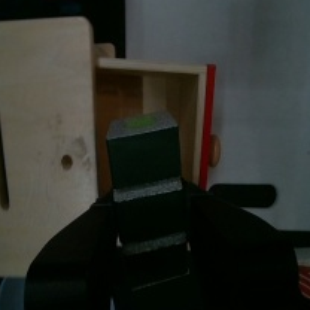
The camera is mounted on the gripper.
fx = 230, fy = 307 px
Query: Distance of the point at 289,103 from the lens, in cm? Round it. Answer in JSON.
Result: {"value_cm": 26}
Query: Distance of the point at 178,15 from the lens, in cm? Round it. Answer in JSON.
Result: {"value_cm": 25}
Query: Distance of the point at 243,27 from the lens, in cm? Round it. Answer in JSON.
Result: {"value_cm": 25}
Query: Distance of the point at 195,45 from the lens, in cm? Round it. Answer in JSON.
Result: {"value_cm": 26}
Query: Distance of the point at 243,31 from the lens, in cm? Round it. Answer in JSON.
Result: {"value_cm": 25}
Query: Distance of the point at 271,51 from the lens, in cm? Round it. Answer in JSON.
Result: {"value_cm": 26}
